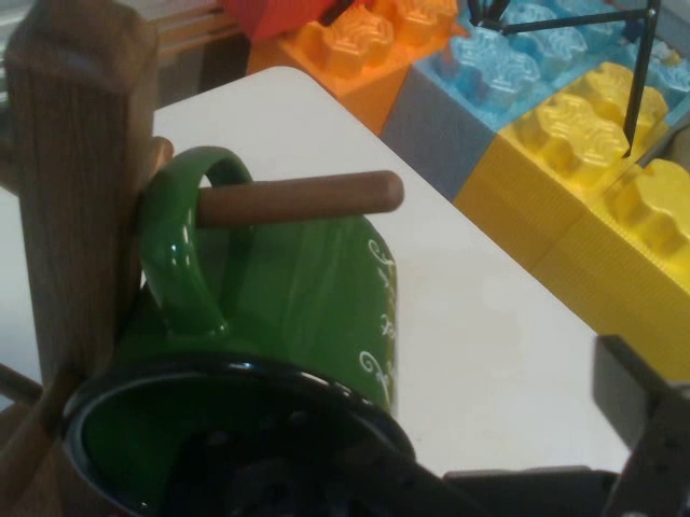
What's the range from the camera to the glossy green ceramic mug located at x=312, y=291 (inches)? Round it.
7in

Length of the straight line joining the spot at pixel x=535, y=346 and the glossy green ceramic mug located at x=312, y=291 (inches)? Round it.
16in

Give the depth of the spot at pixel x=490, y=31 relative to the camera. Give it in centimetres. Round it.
95cm

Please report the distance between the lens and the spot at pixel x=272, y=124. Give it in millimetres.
587mm

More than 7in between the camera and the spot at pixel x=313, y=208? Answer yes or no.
no

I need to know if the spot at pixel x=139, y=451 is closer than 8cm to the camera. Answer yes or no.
no

